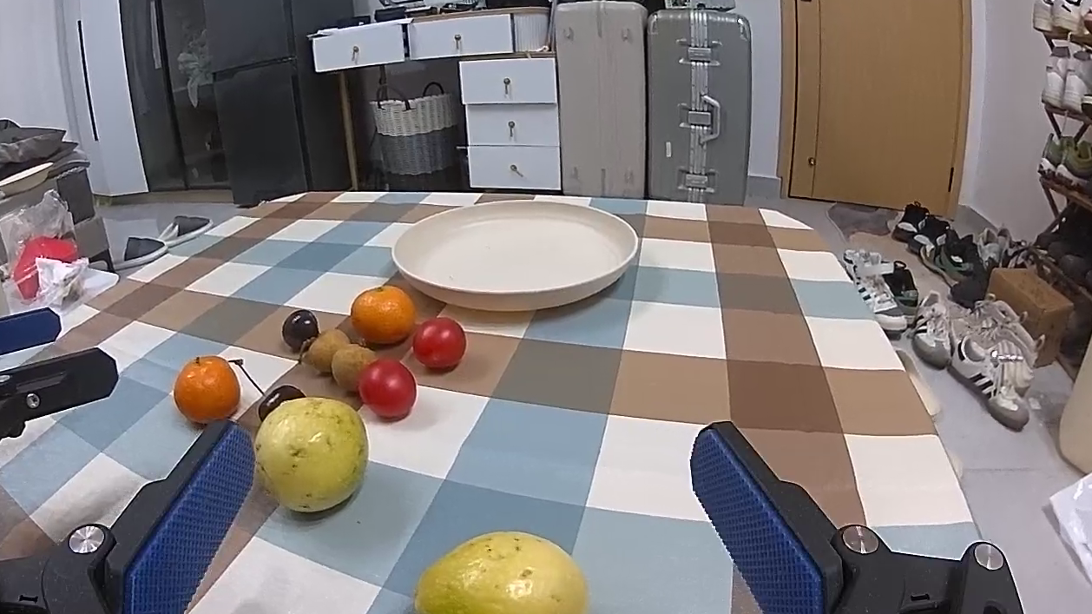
### Is the red tomato at <387, 385> narrow enough to fit between fingers that open to 14 mm?
a: Yes
b: No
b

### As seen in the frame, should the white plate at <508, 255> be carried up or down to reach the red tomato at <387, 385>?
a: up
b: down
b

### To get the white plate at <508, 255> over to the red tomato at <387, 385>, would it have to move closer to the camera or farther from the camera?
a: farther
b: closer
b

